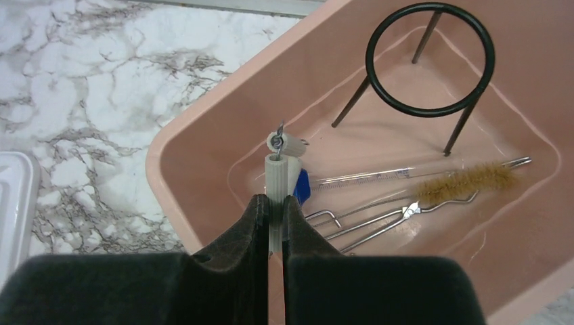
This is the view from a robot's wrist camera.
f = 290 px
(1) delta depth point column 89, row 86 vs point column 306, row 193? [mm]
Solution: 108
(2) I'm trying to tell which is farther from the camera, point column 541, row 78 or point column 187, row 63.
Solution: point column 187, row 63
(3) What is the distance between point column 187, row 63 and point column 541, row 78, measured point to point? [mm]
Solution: 361
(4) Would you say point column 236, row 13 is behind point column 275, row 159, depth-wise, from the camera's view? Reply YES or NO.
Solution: YES.
